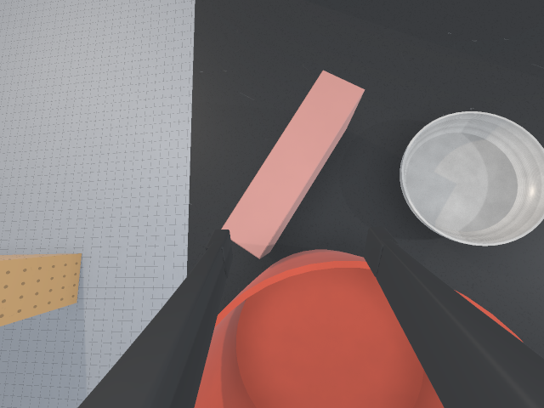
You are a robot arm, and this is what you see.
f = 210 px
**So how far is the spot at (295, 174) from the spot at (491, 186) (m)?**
0.23

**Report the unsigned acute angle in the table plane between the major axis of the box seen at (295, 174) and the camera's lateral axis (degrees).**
58

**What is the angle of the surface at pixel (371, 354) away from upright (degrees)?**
90

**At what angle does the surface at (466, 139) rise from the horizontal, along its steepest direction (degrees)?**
0

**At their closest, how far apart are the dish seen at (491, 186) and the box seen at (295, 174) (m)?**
0.07

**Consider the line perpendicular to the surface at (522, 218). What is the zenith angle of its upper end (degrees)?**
56

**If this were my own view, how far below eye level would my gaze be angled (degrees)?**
80

